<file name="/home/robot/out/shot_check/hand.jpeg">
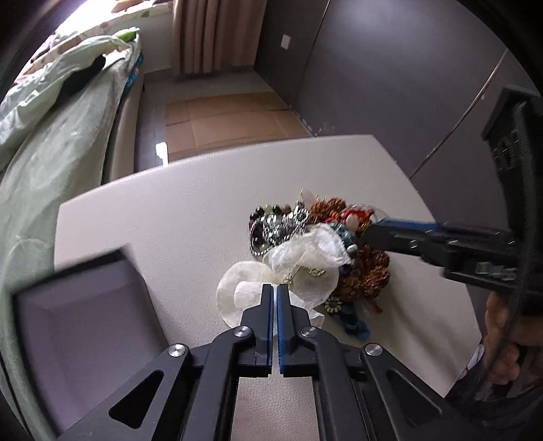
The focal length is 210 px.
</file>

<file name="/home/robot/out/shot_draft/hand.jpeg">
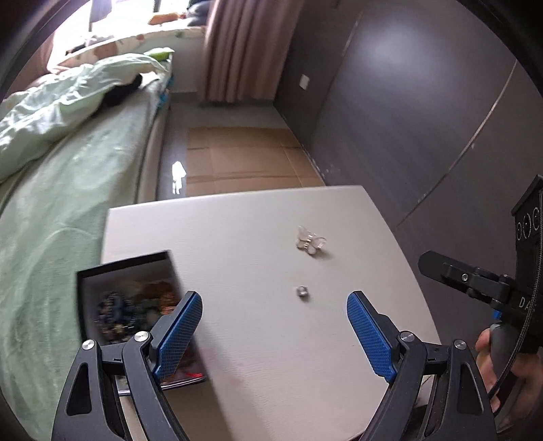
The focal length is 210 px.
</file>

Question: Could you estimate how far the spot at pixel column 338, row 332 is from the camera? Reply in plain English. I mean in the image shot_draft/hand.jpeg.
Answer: The depth at the spot at pixel column 338, row 332 is 21 cm.

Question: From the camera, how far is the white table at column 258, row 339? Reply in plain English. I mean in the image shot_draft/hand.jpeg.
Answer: The distance from the camera to the white table at column 258, row 339 comes out to 19 cm.

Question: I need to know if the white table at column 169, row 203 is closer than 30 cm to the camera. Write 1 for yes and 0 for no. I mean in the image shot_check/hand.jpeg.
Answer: 1

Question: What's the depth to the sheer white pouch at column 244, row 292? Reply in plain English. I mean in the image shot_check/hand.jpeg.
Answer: The sheer white pouch at column 244, row 292 lies at roughly 13 cm from the camera.

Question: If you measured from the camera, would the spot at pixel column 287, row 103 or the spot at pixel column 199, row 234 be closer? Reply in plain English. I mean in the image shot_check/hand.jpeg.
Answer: Between the spot at pixel column 199, row 234 and the spot at pixel column 287, row 103, the nearer to the camera turns out to be the spot at pixel column 199, row 234.

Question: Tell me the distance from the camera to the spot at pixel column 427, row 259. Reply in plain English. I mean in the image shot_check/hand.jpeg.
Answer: Seen from the camera, the spot at pixel column 427, row 259 lies at a depth of 9 cm.

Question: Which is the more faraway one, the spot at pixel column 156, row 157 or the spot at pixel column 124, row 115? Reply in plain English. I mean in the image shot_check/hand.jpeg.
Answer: Comparing the spot at pixel column 156, row 157 with the spot at pixel column 124, row 115, the object at greater depth is the spot at pixel column 156, row 157.

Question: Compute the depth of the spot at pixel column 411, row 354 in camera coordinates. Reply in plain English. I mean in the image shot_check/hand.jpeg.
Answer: The distance from the camera to the spot at pixel column 411, row 354 comes out to 14 cm.

